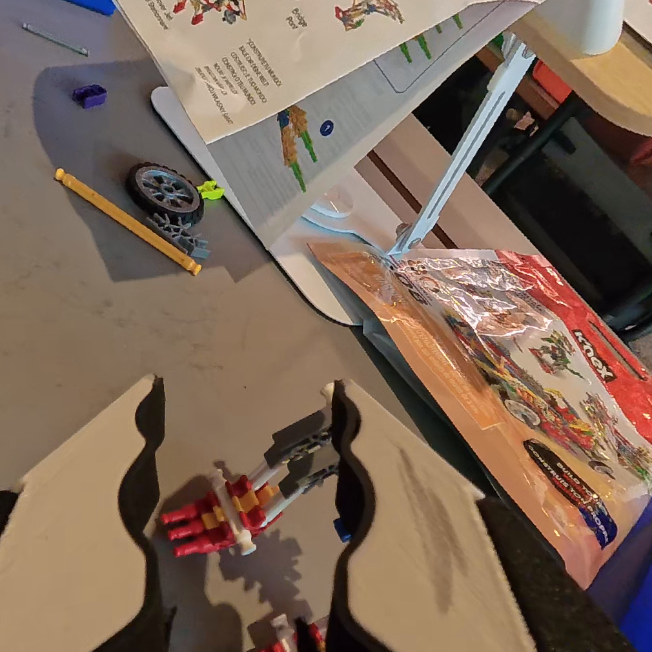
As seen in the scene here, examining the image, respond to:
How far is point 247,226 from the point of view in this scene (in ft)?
1.13

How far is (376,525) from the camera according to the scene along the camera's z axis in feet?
0.27

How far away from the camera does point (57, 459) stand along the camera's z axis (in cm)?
9.1

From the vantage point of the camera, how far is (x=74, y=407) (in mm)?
190

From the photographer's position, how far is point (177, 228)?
0.967 ft

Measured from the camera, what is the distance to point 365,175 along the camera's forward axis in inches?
19.80

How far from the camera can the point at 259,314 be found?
0.29m

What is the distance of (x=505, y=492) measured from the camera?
27.3cm
